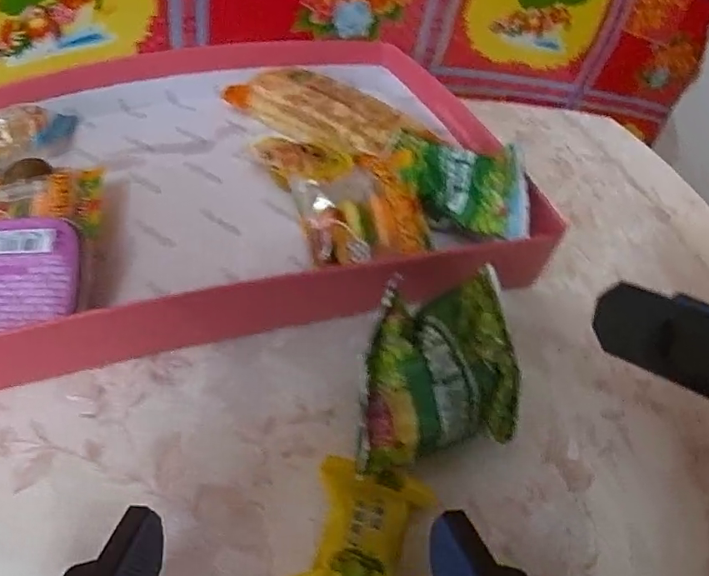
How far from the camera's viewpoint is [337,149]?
0.737 feet

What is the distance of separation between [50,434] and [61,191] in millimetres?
92

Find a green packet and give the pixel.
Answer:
(469, 182)

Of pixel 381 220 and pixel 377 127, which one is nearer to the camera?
pixel 381 220

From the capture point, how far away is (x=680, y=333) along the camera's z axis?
0.101 metres

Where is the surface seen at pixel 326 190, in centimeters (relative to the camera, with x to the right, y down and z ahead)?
(-0.9, -3.5, 17.9)

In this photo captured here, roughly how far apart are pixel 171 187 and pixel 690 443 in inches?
9.80

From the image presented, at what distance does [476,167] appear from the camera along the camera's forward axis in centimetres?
19.0

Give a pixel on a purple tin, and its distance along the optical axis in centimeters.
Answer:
(7, 278), 13.4 centimeters

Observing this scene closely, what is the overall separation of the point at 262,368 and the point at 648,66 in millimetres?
418

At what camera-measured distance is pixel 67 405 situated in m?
0.138

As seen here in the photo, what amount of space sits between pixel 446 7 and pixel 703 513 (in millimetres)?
298

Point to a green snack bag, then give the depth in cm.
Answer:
(436, 383), 13.0 cm

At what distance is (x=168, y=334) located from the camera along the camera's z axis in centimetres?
14.9

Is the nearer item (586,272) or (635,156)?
(586,272)

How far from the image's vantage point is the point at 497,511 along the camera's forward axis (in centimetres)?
14.2

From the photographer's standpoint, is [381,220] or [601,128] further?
[601,128]

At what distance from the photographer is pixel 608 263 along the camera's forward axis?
23.7 centimetres

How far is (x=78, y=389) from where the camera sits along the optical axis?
0.466ft

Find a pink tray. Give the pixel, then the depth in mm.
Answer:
[115,333], 137 mm

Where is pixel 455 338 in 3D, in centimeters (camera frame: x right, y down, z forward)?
(2.8, 1.3, 14.0)
